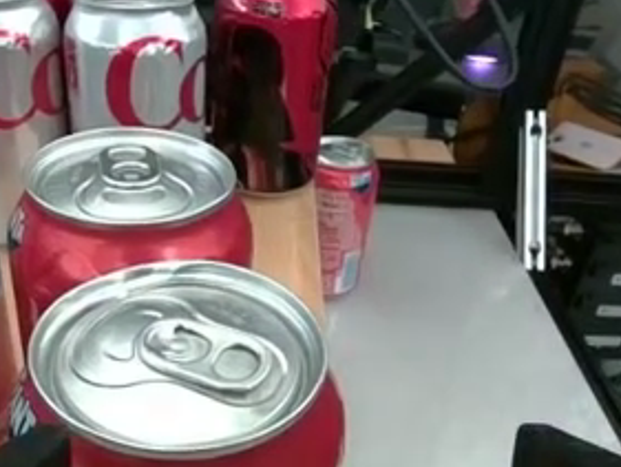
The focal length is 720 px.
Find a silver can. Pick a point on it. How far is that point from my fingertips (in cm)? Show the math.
Where the fingertips would meet: at (287, 454), depth ≈ 11.0 cm
Silver can: at (133, 43), depth ≈ 30.6 cm
Forward = object depth - fingertip depth = 30.6 - 11.0 = 19.6 cm
Right of the fingertips ≈ -4.8 cm
Down from the fingertips ≈ -14.1 cm
Total distance = √(forward² + right² + down²) = √(19.6² + (-4.8)² + (-14.1)²) = 24.6 cm
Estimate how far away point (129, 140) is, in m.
0.197
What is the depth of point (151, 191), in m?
0.179
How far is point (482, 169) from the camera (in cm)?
75.0
